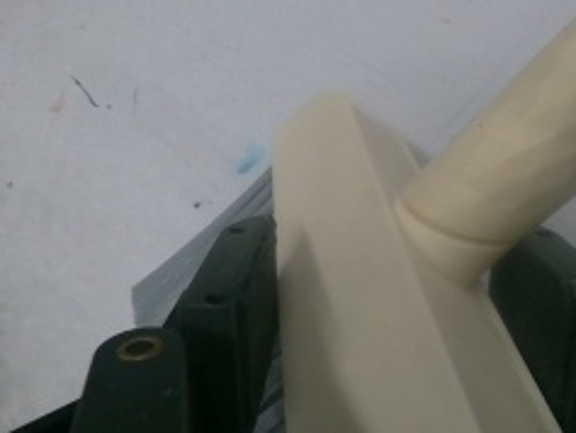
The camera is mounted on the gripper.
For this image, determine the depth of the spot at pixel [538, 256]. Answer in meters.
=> 0.083 m
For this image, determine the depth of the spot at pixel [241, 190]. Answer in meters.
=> 0.180 m
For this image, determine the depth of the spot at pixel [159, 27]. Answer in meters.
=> 0.229 m
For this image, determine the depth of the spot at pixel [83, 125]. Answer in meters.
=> 0.218 m
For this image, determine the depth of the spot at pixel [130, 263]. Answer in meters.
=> 0.183 m
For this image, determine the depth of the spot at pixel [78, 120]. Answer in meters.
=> 0.220 m
